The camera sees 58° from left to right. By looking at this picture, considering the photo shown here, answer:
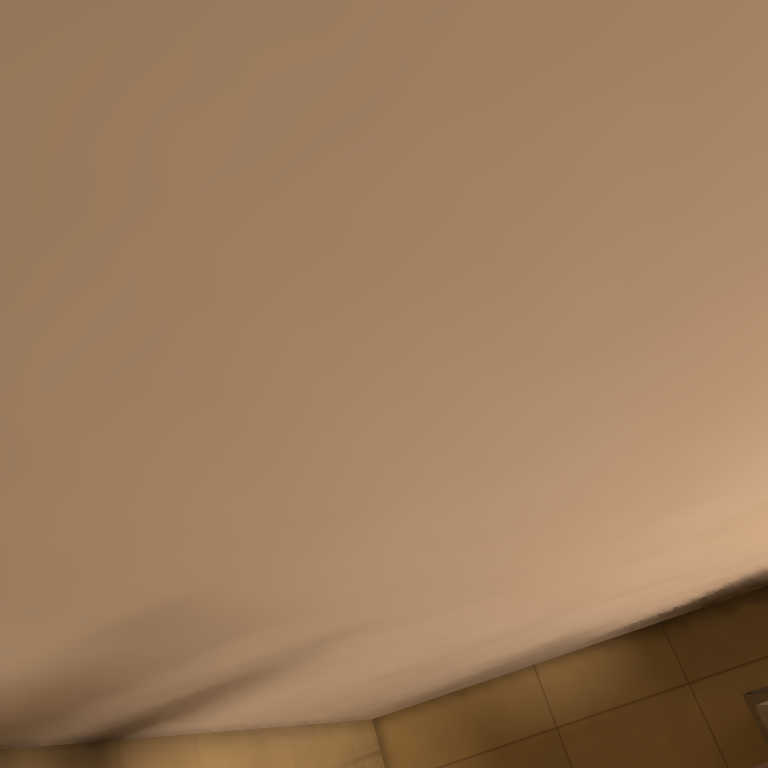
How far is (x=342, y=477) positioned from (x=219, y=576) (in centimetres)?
10.6

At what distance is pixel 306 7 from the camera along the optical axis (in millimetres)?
96

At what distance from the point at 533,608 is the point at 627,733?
1.716 m

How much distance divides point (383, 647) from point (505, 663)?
1.129m

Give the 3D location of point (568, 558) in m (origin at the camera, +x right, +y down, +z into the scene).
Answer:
(0.155, 0.147, 0.581)

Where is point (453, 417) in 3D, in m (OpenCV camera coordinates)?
(0.024, 0.012, 0.239)

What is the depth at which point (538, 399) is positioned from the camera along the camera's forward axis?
0.248m

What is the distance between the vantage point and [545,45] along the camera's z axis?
0.113 meters

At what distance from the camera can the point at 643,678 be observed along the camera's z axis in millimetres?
2263

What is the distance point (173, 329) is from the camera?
0.150 m

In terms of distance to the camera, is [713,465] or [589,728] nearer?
[713,465]

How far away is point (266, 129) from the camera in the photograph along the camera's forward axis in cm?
11.1

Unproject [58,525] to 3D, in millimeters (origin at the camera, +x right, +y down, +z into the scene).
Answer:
(-104, 45, 221)

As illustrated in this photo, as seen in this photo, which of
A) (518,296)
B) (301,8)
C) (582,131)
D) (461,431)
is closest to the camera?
(301,8)

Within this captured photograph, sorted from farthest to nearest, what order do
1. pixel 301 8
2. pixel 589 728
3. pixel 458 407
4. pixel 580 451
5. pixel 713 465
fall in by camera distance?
pixel 589 728
pixel 713 465
pixel 580 451
pixel 458 407
pixel 301 8

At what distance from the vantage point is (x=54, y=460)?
18.4 centimetres

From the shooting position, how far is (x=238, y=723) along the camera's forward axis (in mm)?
1012

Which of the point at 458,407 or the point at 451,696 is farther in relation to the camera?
the point at 451,696

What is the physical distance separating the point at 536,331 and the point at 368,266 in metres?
0.070

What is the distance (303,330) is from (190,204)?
5.0 centimetres

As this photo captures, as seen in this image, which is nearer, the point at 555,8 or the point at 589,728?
the point at 555,8

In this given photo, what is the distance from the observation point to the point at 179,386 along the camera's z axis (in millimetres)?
170

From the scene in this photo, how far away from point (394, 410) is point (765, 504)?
1.849 ft
